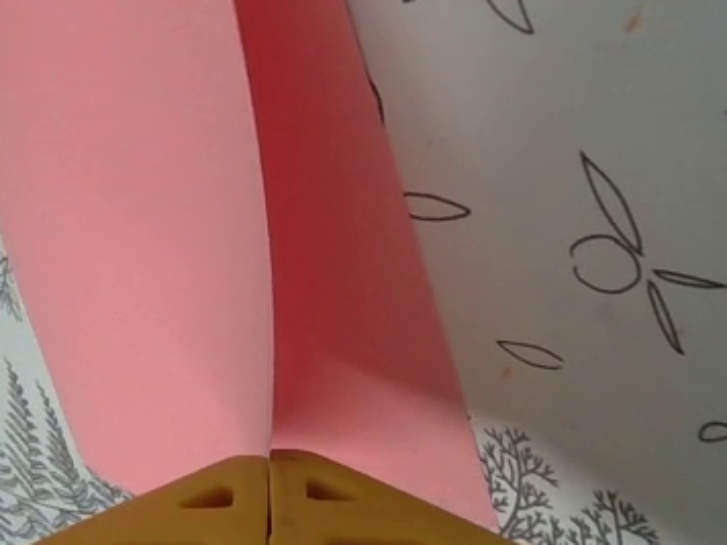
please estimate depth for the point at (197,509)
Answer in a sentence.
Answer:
Relative to the camera, the point at (197,509) sits at a depth of 0.078 metres.
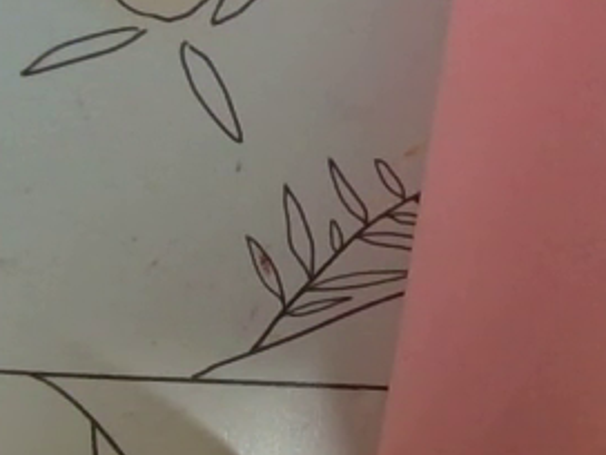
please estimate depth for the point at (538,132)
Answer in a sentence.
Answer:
Relative to the camera, the point at (538,132) sits at a depth of 0.077 metres.
